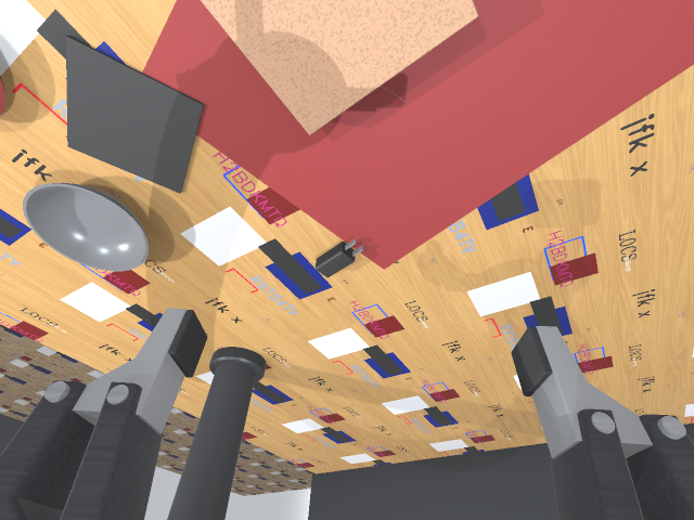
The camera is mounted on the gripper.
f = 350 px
Prompt: is the bowl at <86, 225> nearer to camera compared to the tile at <128, 117>
(A) Yes (B) No
Response: (B) No

Prompt: 31 inches: is the plug at <336, 258> farther than that from the camera?
(A) No (B) Yes
Response: (A) No

Prompt: Find the difference in distance from the camera, the point at <427, 519> versus the point at <53, 59>.
(A) 10.7 inches (B) 44.8 inches (C) 21.9 inches (D) 91.9 inches
Response: (C) 21.9 inches

Prompt: At what distance from the camera does the point at <265, 319> appear?
(A) 35.0 inches (B) 60.8 inches (C) 20.1 inches (D) 11.5 inches
Response: (C) 20.1 inches

Prompt: Between the tile at <128, 117> and the plug at <336, 258>, how far is it?
(A) 4.3 inches (B) 9.1 inches
Response: (B) 9.1 inches

Prompt: Can you see whether the point at <659, 118> or the point at <126, 282> is farther from the camera?
(A) the point at <126, 282> (B) the point at <659, 118>
Response: (A) the point at <126, 282>

